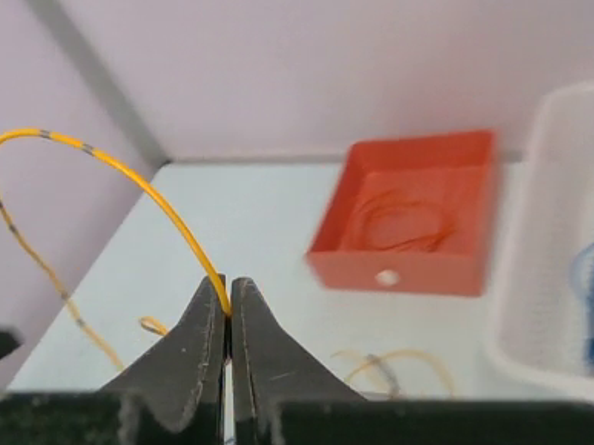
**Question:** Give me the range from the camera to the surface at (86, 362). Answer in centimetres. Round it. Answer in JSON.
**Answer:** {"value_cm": 80}

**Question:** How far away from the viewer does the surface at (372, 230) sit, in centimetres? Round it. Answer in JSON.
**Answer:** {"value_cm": 76}

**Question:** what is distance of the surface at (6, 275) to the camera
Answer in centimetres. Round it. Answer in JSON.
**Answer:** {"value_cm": 87}

